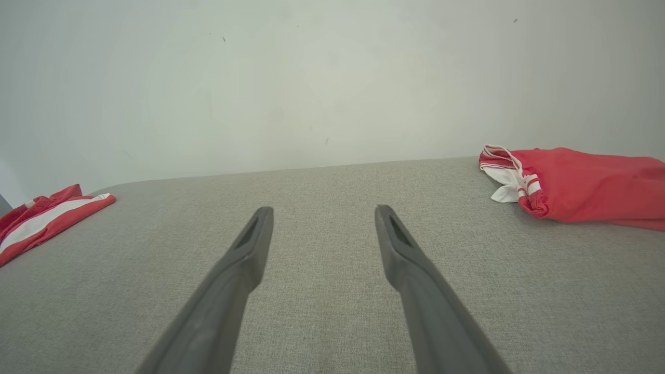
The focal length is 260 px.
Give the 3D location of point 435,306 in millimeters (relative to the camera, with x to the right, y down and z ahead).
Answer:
(28, 27, 69)

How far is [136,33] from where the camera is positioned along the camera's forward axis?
1.781 ft

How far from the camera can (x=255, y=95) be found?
1.881 ft

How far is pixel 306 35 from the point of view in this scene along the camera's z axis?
499 millimetres

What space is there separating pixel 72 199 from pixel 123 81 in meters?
0.328

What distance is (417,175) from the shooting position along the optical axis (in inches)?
15.22

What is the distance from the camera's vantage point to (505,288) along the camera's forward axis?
0.206 metres

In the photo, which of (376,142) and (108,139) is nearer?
(376,142)

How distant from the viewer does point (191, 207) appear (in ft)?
1.273

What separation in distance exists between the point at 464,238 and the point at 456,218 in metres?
0.034

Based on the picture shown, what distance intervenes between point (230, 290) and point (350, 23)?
555 millimetres

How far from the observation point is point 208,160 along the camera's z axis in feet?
2.216

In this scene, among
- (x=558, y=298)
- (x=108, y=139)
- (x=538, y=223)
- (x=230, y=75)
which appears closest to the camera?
(x=558, y=298)

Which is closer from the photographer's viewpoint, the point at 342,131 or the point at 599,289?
the point at 599,289

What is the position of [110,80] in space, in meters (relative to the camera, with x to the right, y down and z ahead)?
(-0.554, -0.311, 0.604)

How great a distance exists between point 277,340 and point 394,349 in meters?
0.090

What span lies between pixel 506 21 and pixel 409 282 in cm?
58.2

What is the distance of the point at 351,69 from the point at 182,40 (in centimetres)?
37.5

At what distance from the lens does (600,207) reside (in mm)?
237

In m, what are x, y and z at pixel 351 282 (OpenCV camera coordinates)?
(0.016, 0.070, 0.230)

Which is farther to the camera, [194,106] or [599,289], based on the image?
[194,106]

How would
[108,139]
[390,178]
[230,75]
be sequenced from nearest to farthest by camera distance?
[390,178] → [230,75] → [108,139]

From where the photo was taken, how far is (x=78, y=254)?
1.083 feet
